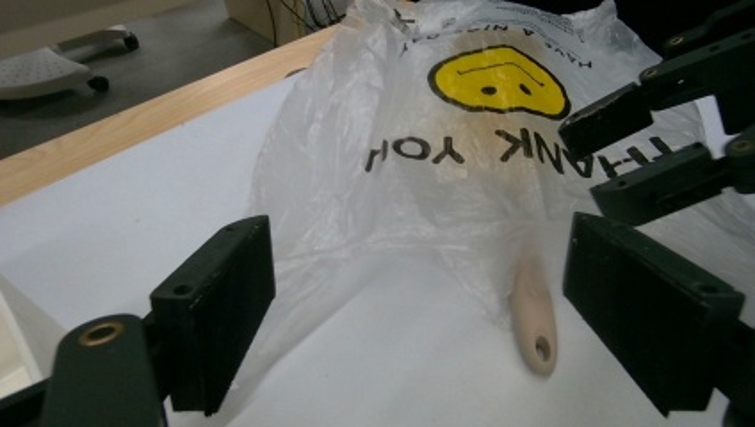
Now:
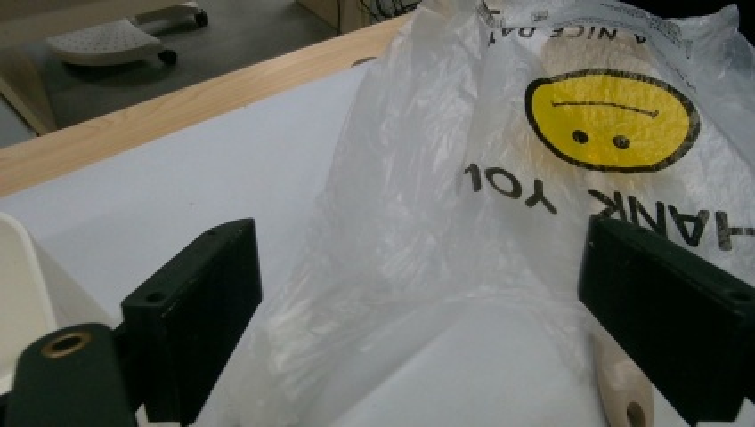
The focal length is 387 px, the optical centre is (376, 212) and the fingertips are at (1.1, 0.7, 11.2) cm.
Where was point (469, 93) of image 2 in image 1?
[376, 87]
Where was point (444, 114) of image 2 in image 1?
[354, 107]
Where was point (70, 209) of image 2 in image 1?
[13, 239]
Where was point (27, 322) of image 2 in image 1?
out of view
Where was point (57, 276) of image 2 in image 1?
[20, 300]
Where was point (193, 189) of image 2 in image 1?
[137, 207]
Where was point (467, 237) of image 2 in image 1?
[382, 202]
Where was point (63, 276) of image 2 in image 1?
[25, 300]
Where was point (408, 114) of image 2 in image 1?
[327, 113]
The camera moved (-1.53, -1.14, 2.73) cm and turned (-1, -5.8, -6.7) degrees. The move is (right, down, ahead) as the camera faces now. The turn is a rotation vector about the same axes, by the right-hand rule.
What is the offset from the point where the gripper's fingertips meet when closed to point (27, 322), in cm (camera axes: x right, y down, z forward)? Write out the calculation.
Same point in image 1: out of view, so can't triangulate
Estimated depth ≈ 17.5 cm
Right of the camera = (x - centre x) × depth / focal length = (27 - 376) × 17.5 / 387 = -15.8 cm
Down from the camera = (y - centre y) × depth / focal length = (322 - 212) × 17.5 / 387 = 5.0 cm
Offset = (right, down, depth) - fingertips = (-15.8, 5.0, 17.5) - (1.1, 0.7, 11.2) = (-16.9, 4.3, 6.3) cm
Between the fingers? no
